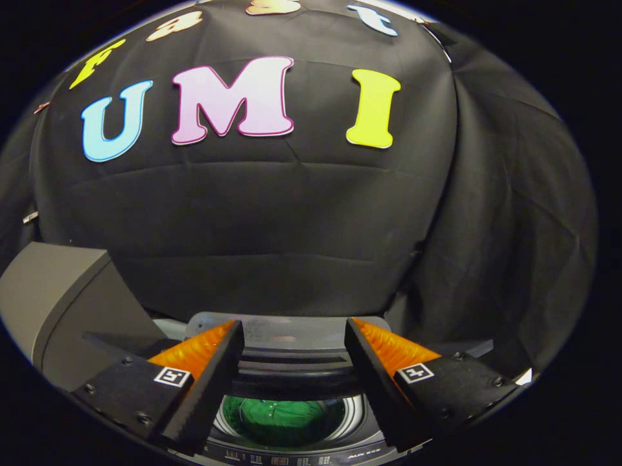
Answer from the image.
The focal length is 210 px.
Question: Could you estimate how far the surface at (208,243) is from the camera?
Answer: About 0.665 meters.

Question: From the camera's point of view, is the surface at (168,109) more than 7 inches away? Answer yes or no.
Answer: yes

